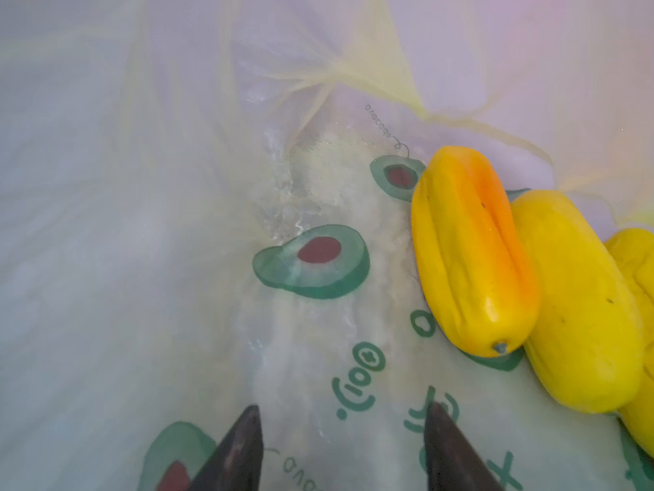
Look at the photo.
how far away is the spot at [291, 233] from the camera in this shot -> 7.4 in.
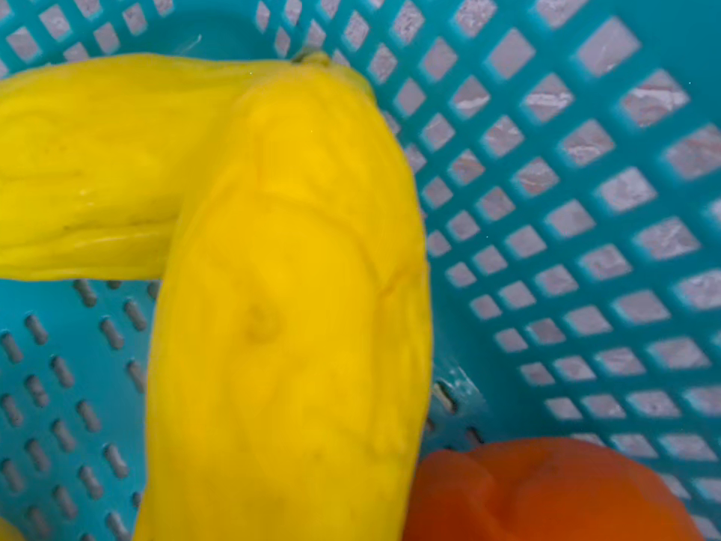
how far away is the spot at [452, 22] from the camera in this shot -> 4.2 in.
